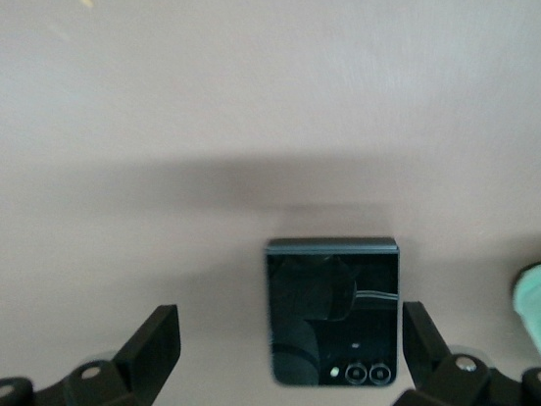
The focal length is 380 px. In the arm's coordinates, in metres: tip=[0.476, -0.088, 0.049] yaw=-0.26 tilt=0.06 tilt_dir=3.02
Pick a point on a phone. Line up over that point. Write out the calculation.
Phone: at (333, 312)
Where the gripper would land: (298, 281)
Offset right in the picture ≈ 0.019 m
Offset up in the picture ≈ -0.016 m
Picture right, in the arm's axes = (cos(yaw), sin(yaw)) = (cos(-0.26), sin(-0.26)) = (0.966, -0.257)
Picture up, in the arm's axes = (-sin(yaw), cos(yaw)) = (0.257, 0.966)
Move = offset right × picture right + offset up × picture up = 0.019 × (0.966, -0.257) + (-0.016) × (0.257, 0.966) = (0.014, -0.020) m
Target = tip + move = (0.476, -0.088) + (0.014, -0.020) = (0.490, -0.108) m
Distance to move = √(0.014² + (-0.020)²) = 0.024 m
Lined up already (within 0.02 m)? 0.024 ≥ 0.02, so no
